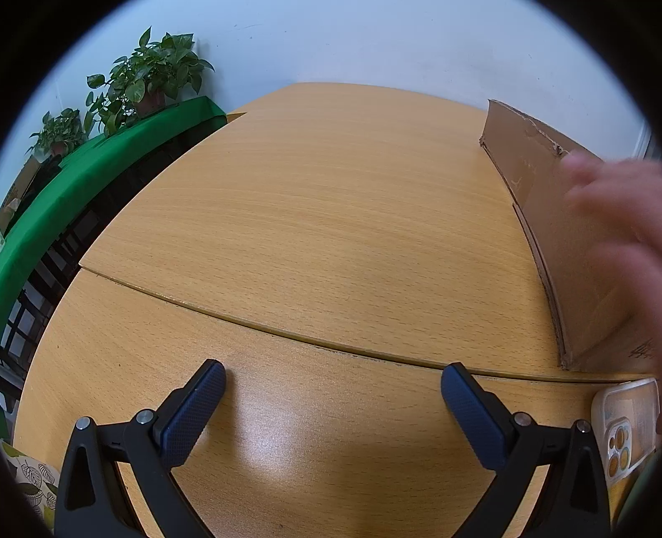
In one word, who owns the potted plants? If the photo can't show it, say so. Unknown
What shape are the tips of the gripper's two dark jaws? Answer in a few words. Long with rounded ends
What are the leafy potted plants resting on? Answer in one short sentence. The potted plants are on a surface covered with a green cloth.
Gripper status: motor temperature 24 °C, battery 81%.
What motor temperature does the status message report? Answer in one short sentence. The reported motor temperature is 24 °C.
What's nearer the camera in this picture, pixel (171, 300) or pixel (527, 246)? pixel (171, 300)
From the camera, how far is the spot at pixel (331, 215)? 181 mm
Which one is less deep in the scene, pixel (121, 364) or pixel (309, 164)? pixel (121, 364)
